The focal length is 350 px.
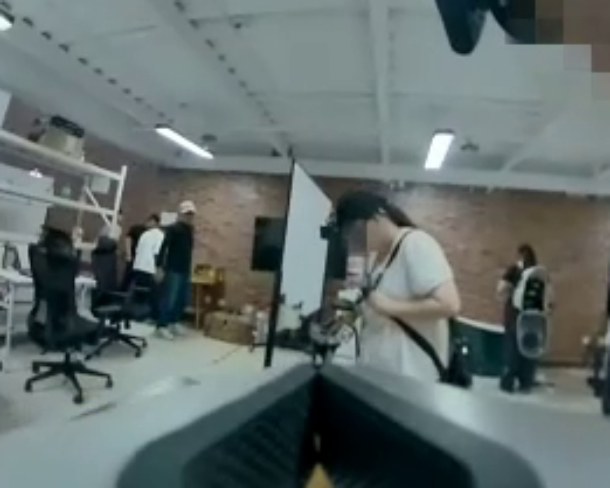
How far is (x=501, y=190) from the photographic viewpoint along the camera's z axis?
438.5cm

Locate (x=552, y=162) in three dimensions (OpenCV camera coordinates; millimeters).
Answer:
(3288, -996, 4055)

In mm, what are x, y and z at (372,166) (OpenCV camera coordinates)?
(939, -1051, 4729)

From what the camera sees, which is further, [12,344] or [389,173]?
[389,173]

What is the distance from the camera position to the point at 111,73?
10.307 feet

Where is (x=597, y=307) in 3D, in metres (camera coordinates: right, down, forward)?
(3.836, 0.945, 3.952)

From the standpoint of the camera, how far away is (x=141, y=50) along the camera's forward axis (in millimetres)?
2675

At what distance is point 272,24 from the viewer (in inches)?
87.97

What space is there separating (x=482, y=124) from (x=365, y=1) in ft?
7.138

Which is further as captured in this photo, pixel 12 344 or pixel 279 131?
pixel 279 131

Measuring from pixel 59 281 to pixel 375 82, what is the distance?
9.648ft

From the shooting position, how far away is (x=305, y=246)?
198.9 cm

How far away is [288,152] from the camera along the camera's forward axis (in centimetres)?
491.3

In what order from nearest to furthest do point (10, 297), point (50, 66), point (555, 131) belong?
point (10, 297) < point (50, 66) < point (555, 131)

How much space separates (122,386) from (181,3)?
288.3 centimetres

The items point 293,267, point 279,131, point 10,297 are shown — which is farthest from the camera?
point 279,131

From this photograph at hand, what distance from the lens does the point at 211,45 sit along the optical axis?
257.2 centimetres

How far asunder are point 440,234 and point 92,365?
164.07 inches

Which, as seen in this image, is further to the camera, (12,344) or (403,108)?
(403,108)

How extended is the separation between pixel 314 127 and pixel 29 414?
3816 mm

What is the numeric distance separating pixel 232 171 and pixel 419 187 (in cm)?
268.4

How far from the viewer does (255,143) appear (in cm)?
480.0

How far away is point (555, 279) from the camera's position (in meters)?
4.139
